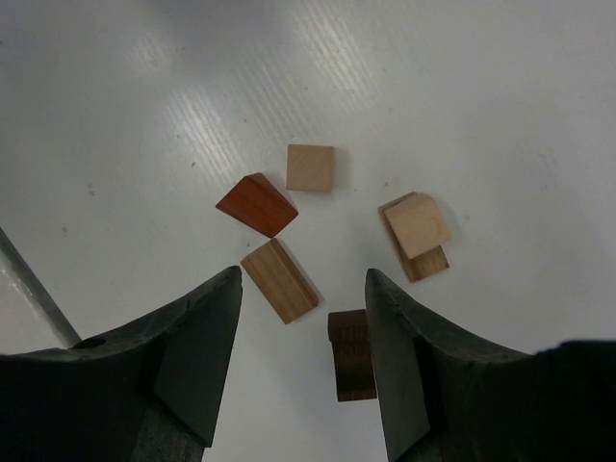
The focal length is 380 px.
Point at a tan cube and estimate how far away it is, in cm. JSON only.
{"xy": [310, 166], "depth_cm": 24.5}
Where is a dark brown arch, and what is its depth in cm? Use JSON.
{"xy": [352, 366], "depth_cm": 29.0}
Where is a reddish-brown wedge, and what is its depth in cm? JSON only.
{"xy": [256, 204], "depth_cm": 25.8}
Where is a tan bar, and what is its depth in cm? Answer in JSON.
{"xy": [279, 280], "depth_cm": 27.8}
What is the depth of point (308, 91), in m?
0.263
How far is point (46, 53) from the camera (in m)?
0.267
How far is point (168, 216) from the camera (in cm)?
28.7
